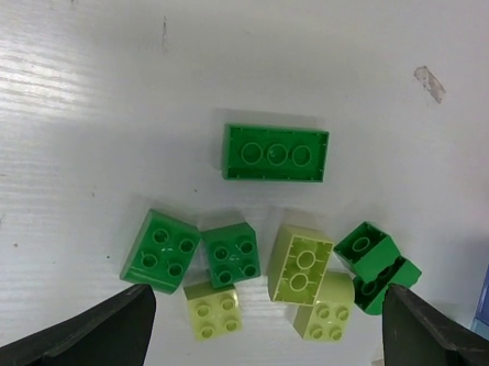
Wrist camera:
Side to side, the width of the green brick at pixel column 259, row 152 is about three centimetres.
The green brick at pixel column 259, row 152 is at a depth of twenty-six centimetres.
